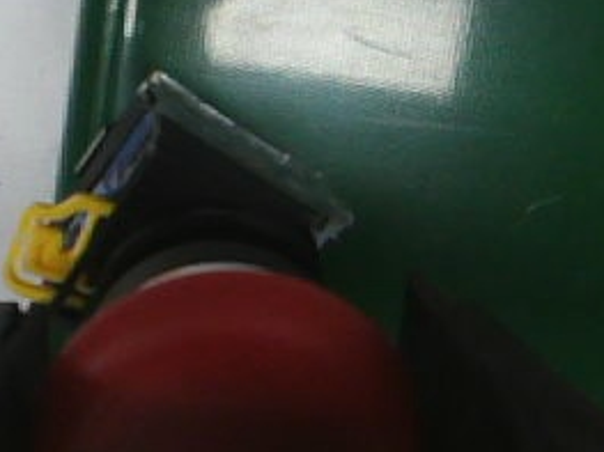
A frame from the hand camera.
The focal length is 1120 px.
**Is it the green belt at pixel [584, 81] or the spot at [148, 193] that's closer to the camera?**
the spot at [148, 193]

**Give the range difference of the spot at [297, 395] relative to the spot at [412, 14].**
-11.6 centimetres

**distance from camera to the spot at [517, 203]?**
23.8 centimetres

